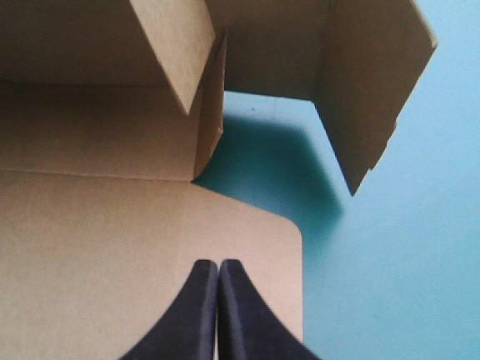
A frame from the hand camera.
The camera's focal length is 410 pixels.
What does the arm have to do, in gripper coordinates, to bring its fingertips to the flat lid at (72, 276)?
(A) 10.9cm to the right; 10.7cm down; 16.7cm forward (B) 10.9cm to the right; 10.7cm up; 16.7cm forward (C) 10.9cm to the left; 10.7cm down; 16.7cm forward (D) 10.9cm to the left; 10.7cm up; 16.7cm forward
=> (C) 10.9cm to the left; 10.7cm down; 16.7cm forward
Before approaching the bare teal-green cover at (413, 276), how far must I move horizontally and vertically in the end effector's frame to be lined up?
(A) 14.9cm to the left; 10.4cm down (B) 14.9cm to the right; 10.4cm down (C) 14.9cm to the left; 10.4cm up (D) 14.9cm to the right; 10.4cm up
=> (B) 14.9cm to the right; 10.4cm down
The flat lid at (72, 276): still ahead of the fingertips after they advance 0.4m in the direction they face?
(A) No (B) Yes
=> (A) No
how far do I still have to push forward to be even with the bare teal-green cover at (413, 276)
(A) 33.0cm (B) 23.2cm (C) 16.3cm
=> (C) 16.3cm
